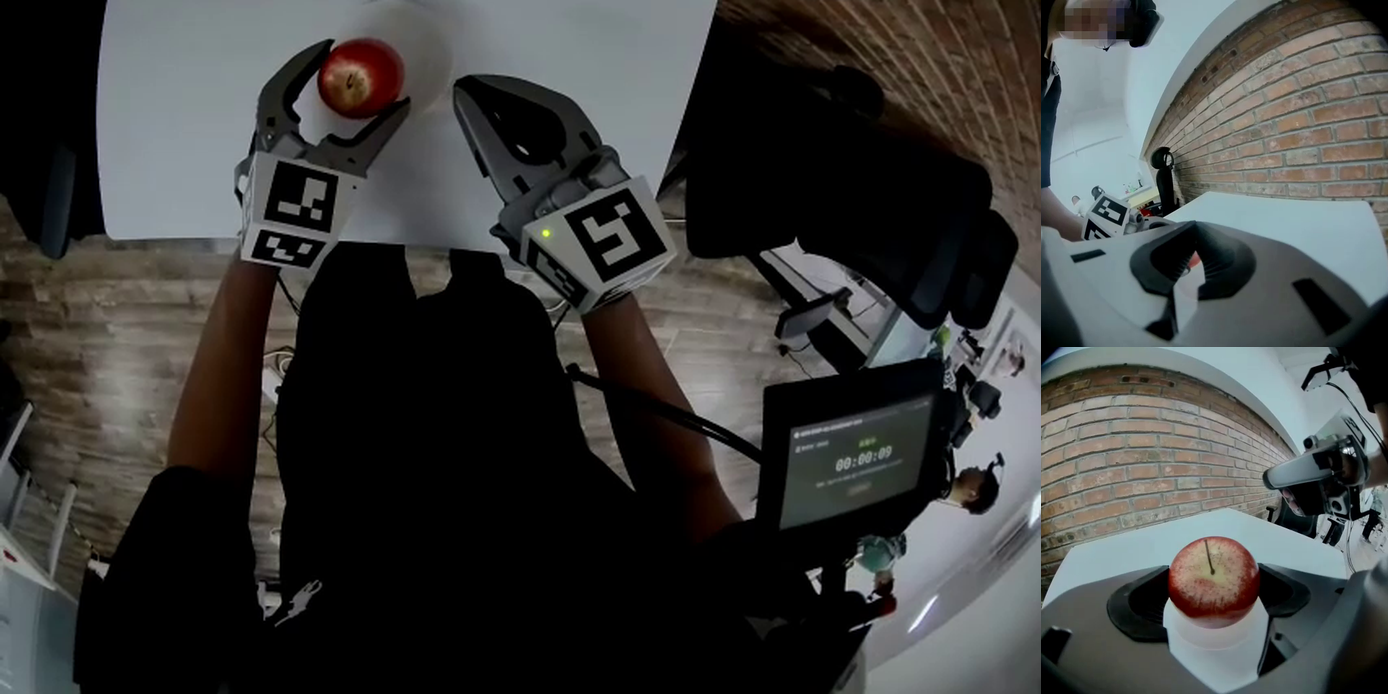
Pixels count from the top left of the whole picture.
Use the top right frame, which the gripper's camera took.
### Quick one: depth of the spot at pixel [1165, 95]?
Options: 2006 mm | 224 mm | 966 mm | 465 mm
465 mm

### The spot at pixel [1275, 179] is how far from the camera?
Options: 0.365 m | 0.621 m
0.365 m

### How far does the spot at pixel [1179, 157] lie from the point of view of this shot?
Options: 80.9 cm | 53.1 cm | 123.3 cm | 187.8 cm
80.9 cm

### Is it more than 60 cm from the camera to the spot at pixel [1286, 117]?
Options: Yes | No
No

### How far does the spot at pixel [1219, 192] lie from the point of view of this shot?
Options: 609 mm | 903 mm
609 mm

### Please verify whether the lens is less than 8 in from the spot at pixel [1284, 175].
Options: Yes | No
No

